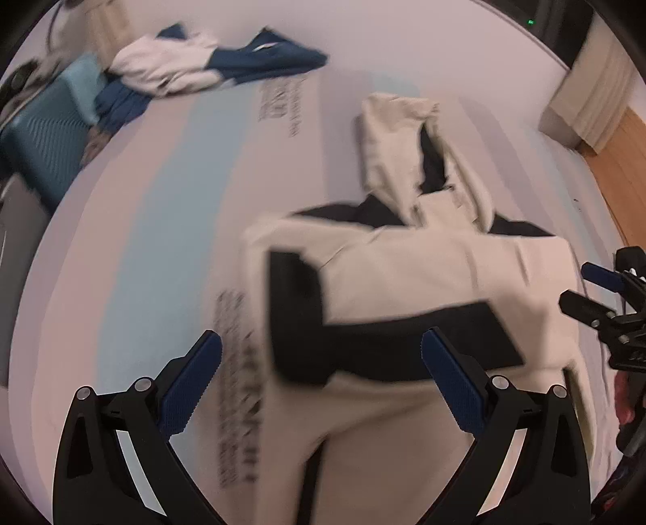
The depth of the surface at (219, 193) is 33.0 cm.
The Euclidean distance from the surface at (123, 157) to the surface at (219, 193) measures 29.4 cm.
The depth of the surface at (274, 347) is 19.4 cm.
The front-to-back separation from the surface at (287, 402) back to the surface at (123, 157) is 17.1 cm.
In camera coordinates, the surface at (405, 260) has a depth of 27.2 cm.
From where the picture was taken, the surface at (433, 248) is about 28.1 cm away.
